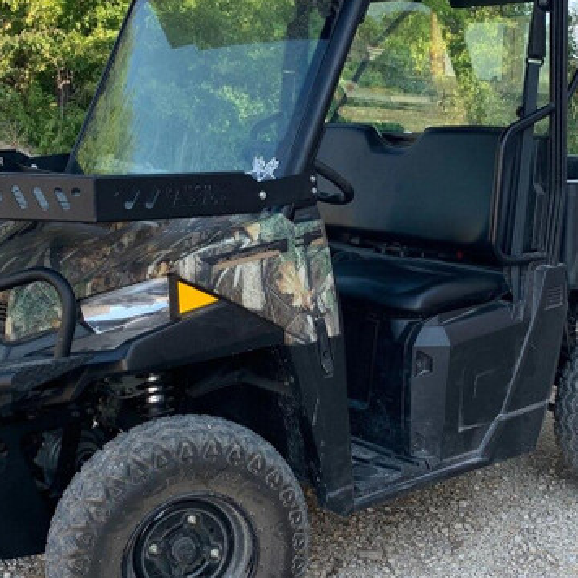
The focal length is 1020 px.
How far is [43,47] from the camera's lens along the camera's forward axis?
1172 cm

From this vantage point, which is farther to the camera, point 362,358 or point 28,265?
point 362,358

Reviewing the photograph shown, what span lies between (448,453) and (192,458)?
115cm

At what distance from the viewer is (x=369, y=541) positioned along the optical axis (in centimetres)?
394

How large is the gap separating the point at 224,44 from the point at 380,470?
5.22ft

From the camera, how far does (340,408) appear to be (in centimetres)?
326

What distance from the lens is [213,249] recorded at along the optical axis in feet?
9.76

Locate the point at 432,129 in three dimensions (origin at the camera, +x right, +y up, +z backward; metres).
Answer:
(0.59, 0.66, -4.21)

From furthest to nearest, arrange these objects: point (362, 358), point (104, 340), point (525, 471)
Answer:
point (525, 471) > point (362, 358) > point (104, 340)

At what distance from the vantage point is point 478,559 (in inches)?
151

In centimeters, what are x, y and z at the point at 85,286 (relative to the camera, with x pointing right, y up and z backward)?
(-60, 1, -305)

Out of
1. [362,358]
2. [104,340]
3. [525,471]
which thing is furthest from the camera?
[525,471]

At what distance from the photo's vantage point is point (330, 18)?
3.24m

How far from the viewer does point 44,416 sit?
3132 millimetres

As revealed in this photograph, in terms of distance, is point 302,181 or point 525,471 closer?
point 302,181

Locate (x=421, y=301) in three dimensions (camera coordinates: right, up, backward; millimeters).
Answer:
(471, -43, -3648)

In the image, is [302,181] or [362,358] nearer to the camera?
[302,181]

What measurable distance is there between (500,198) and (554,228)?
0.24 metres

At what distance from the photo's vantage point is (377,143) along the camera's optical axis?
437cm

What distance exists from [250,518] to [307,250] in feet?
2.70

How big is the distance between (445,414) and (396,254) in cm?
93

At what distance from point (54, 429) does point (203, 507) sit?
21.3 inches

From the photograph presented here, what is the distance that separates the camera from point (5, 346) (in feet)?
9.87
